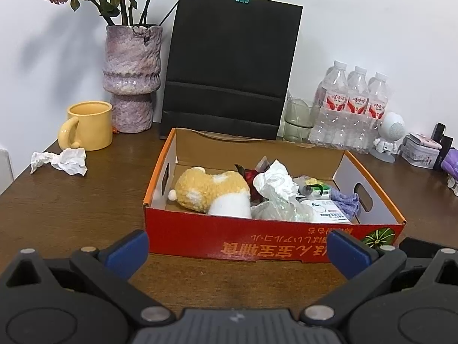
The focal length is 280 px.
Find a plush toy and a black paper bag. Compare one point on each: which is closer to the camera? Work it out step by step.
Plush toy: at (224, 195), depth ≈ 35.8 cm
Black paper bag: at (232, 51), depth ≈ 53.6 cm
Comparison: 35.8 < 53.6
Closer to the camera: plush toy
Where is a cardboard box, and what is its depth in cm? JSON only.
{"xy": [176, 230], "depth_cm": 29.2}
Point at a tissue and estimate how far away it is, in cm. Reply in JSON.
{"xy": [69, 161], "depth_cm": 43.0}
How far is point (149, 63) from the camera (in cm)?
54.1
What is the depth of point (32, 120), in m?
0.67
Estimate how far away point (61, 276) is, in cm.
7.8
